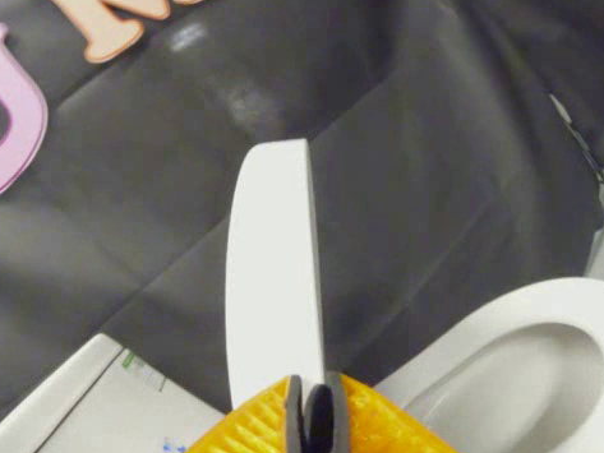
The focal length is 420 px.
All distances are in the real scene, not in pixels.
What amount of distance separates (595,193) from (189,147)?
988 mm

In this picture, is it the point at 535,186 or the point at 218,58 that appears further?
the point at 535,186

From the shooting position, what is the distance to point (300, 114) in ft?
2.274

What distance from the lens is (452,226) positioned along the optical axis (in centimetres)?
76.4

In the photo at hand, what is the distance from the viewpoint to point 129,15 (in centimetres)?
59.7

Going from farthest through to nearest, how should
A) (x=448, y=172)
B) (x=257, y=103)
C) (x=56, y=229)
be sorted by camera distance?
(x=448, y=172) → (x=257, y=103) → (x=56, y=229)

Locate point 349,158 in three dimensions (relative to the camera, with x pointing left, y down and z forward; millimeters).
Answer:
(-82, -134, 713)

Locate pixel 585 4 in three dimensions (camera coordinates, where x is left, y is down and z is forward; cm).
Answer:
(-67.6, -61.0, 69.0)

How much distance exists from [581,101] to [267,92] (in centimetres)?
81.4

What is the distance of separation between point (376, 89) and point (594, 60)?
2.013 ft

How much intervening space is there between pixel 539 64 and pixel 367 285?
0.785 m

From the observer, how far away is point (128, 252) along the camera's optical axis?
1.969 ft

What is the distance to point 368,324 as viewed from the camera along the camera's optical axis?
0.695 metres

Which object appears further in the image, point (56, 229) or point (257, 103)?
point (257, 103)

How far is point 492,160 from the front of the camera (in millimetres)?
808

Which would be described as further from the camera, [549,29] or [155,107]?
[549,29]

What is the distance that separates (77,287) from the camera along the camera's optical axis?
573mm

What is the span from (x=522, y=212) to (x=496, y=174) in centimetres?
11.7

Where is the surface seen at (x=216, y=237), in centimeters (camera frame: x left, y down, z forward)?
(13.3, 2.1, 63.9)

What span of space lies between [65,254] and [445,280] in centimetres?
66.0

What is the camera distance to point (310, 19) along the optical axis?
71.0 cm

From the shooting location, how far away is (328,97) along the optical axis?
71.2cm

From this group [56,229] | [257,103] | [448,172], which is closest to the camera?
[56,229]
